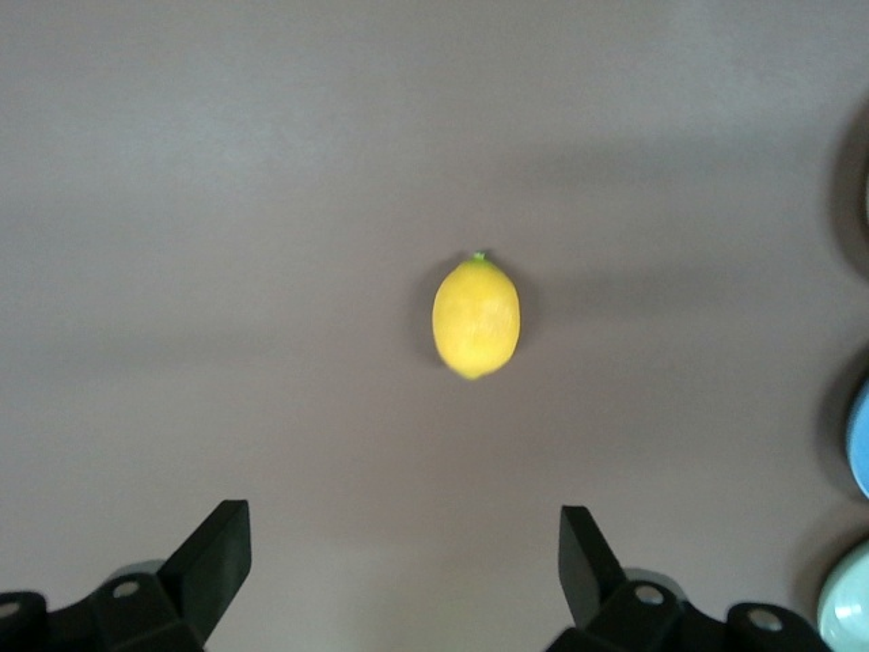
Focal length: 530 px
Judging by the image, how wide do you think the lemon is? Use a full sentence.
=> The estimated width of the lemon is 7.3 centimetres.
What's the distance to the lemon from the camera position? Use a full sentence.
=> The estimated depth of the lemon from the camera is 36.4 centimetres.
